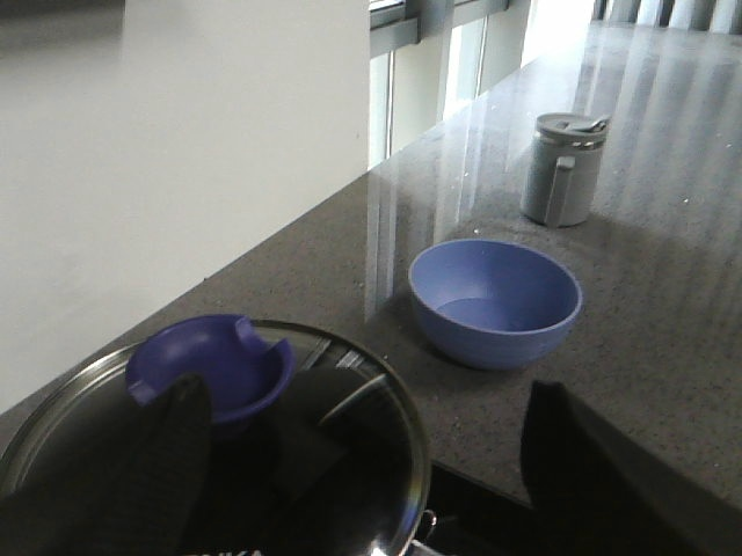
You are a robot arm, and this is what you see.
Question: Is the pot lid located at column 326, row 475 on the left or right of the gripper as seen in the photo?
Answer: Left, judging by the image.

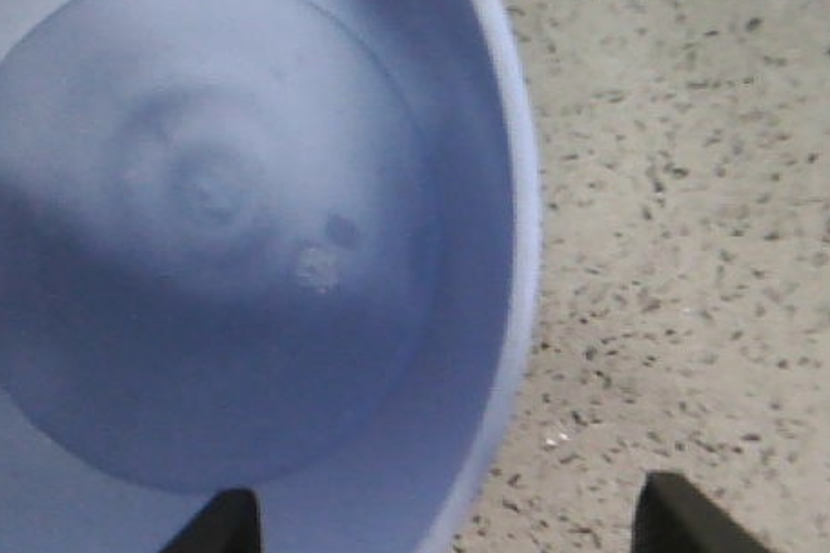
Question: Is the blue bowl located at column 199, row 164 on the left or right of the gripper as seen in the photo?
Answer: Left, judging by the image.

